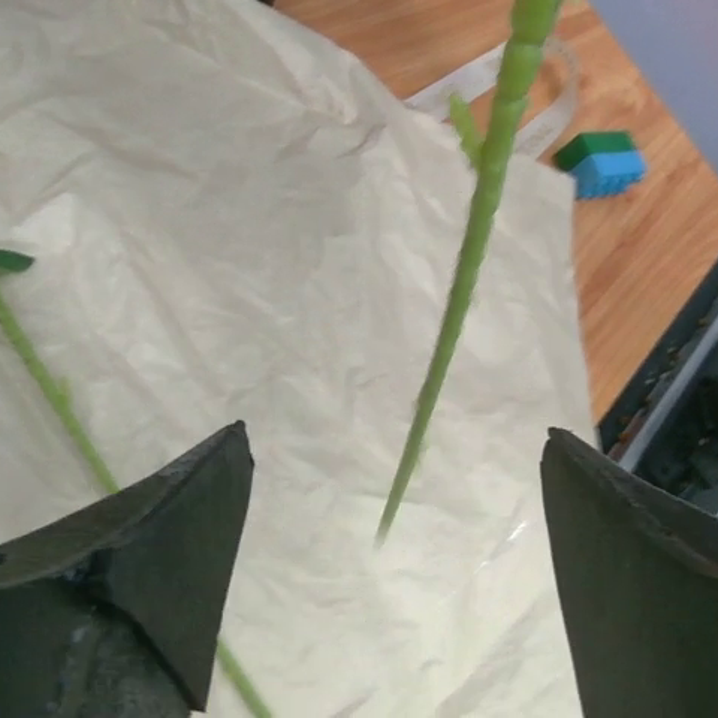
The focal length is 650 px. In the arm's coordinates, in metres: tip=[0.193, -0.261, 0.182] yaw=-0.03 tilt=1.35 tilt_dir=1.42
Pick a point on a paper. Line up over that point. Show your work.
Paper: at (190, 156)
Going straight down, the gripper lands at: (221, 544)
Gap right in the picture ~ -0.042 m
Gap up in the picture ~ 0.199 m
Picture right, in the arm's axes = (cos(yaw), sin(yaw)) = (cos(-0.03), sin(-0.03)) = (1.000, -0.030)
Picture up, in the arm's axes = (-sin(yaw), cos(yaw)) = (0.030, 1.000)
Move = gap right * picture right + gap up * picture up = -0.042 * (1.000, -0.030) + 0.199 * (0.030, 1.000) = (-0.036, 0.200) m
Goal = tip + move = (0.193, -0.261) + (-0.036, 0.200) = (0.157, -0.061) m
Length of the move = sqrt((-0.036)**2 + 0.200**2) = 0.203 m
Lined up before the move (within 0.02 m)? 0.203 >= 0.02, so no
